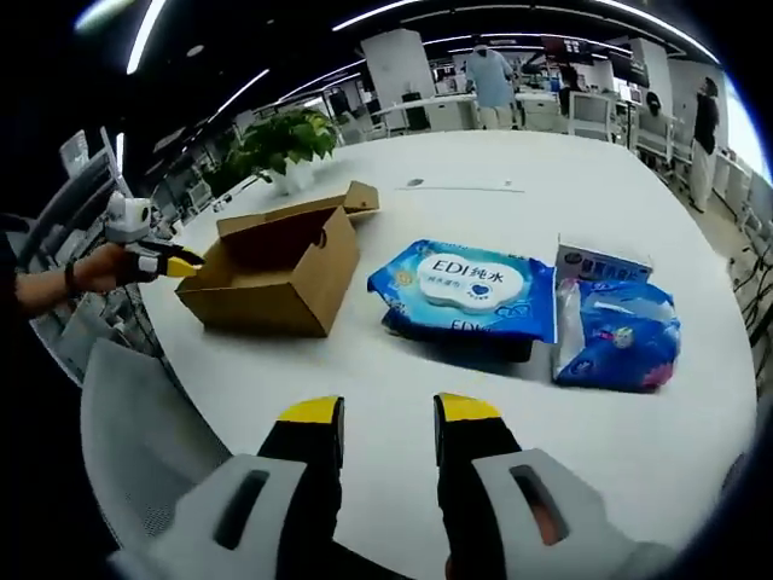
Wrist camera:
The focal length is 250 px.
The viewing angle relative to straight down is 48°.
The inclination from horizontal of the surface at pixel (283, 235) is 84°.
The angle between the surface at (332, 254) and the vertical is 0°.
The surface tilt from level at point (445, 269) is 6°.
